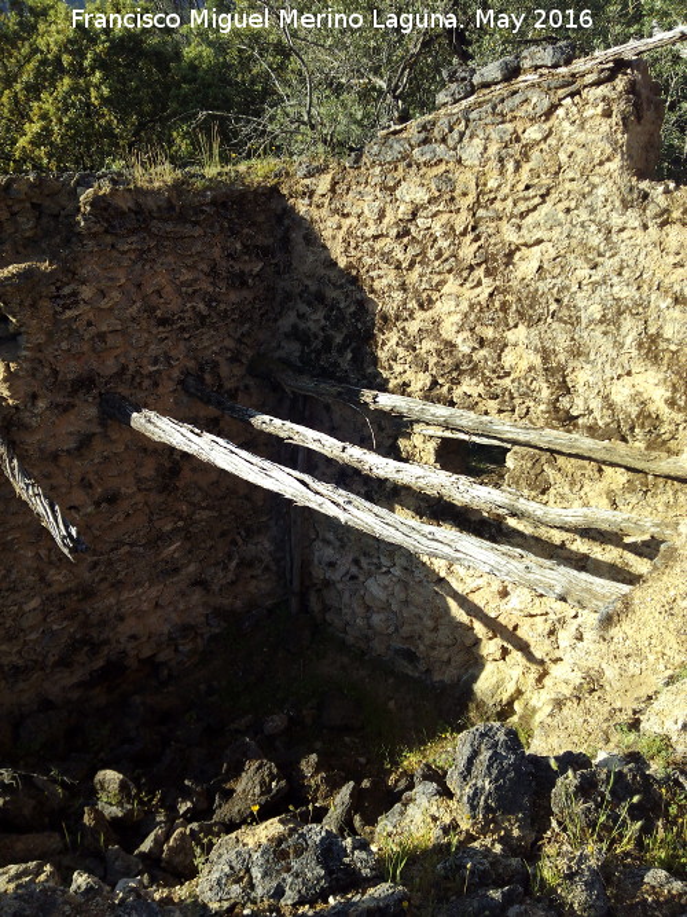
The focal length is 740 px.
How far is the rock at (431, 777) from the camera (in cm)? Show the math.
Endpoints: (413, 782), (445, 782)
Actual size ≈ 20.0 cm
Size in the image = 445 − 413 = 32 px
Distance from the camera = focal length × actual size / size in the image = 740 × 20.0 / 32 = 462.5 cm
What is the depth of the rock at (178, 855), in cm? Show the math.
Endpoints: (180, 826), (180, 877)
Actual size ≈ 31.6 cm
Size in the image = 877 − 826 = 51 px
Distance from the camera = focal length × actual size / size in the image = 740 × 31.6 / 51 = 458.5 cm
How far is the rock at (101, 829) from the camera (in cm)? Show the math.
Endpoints: (95, 805), (95, 853)
Actual size ≈ 31.5 cm
Size in the image = 853 − 805 = 48 px
Distance from the camera = focal length × actual size / size in the image = 740 × 31.5 / 48 = 485.6 cm
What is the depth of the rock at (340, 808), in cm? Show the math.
Endpoints: (354, 782), (331, 831)
Actual size ≈ 35.6 cm
Size in the image = √((354 − 331)² + (831 − 782)²) = 54 px
Distance from the camera = focal length × actual size / size in the image = 740 × 35.6 / 54 = 487.9 cm
